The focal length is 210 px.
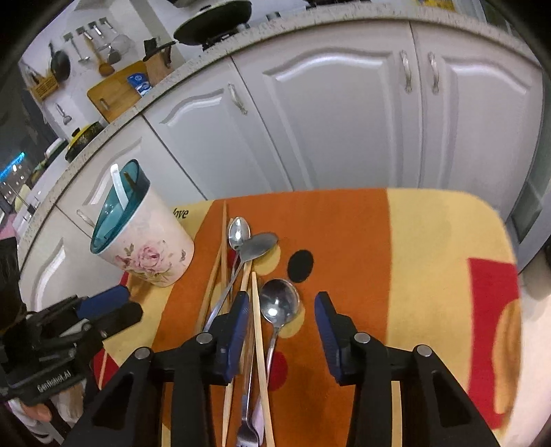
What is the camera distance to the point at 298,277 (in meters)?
0.204

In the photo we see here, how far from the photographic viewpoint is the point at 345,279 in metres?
0.185

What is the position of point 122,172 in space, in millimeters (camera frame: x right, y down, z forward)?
(-214, -100, 225)

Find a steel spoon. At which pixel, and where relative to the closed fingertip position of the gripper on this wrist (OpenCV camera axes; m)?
(279, 303), offset (0.001, 0.013, 0.046)

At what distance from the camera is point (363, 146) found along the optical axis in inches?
20.25

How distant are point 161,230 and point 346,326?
0.220 meters

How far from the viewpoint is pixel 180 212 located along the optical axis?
1.190 feet

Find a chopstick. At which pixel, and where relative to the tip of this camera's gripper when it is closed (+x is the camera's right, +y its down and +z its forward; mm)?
(260, 344), offset (-15, 50, 40)

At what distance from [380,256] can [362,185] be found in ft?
1.747

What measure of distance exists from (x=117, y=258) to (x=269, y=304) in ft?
0.587

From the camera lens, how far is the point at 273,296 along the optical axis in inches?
7.06

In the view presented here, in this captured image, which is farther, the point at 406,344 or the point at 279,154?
the point at 279,154

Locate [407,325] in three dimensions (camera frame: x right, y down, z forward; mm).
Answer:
(106, 66, 140)

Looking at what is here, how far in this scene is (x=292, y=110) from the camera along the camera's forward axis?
1.603 ft

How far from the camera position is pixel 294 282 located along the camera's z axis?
0.667 ft

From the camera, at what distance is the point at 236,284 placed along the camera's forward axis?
22.6 cm

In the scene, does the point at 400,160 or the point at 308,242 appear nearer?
the point at 308,242

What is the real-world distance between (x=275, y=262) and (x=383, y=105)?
1.558 feet
